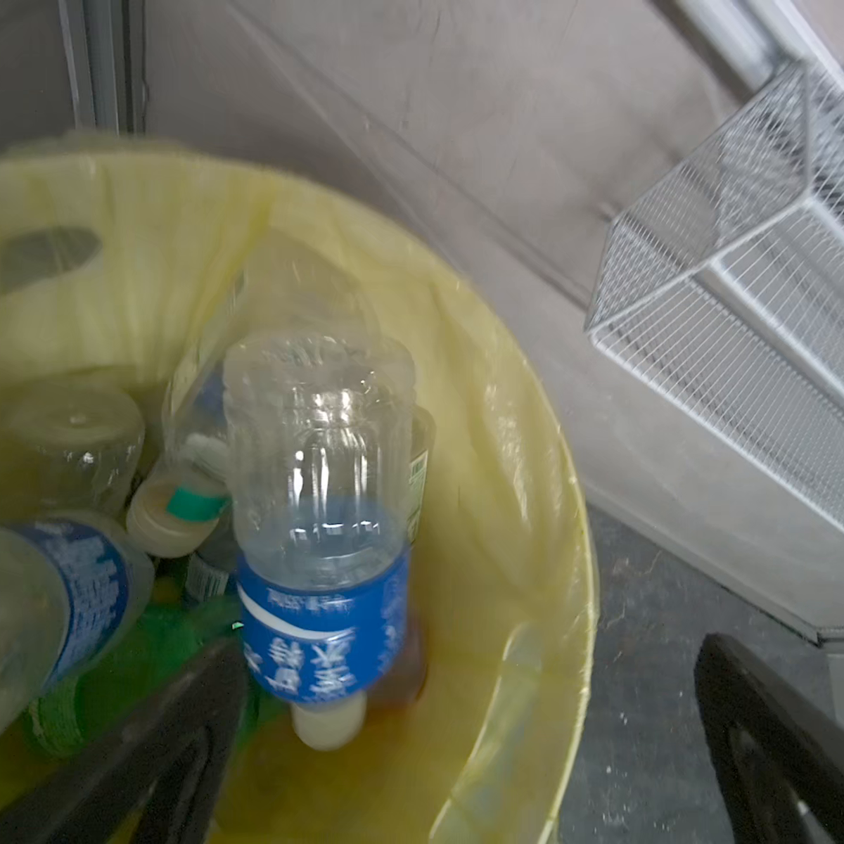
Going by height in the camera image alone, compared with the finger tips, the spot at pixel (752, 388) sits higher.
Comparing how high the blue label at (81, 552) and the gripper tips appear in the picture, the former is higher.
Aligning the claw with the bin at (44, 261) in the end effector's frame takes 0.157 metres to the left and 0.052 metres up.
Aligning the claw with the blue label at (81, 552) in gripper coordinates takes 0.141 metres to the left and 0.036 metres down.
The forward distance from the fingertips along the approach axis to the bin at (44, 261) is 0.118 metres.
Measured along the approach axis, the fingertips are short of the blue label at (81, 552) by 0.071 metres.
